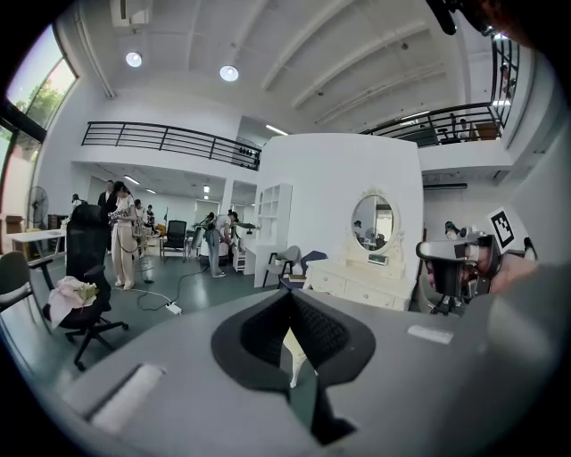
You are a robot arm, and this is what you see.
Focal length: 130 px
Check whether the camera can see a dressing table. Answer: Yes
Give the depth of the spot at pixel (345, 214) relative to the camera. Reply in plain English. Answer: The spot at pixel (345, 214) lies at roughly 1.47 meters from the camera.
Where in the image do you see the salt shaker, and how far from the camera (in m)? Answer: This image doesn't seem to have a salt shaker in it.
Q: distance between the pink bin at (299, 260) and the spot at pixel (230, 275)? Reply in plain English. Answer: The camera can't see the pink bin from here.
Is the spot at pixel (218, 200) more in the foreground than the spot at pixel (261, 162)? Answer: No
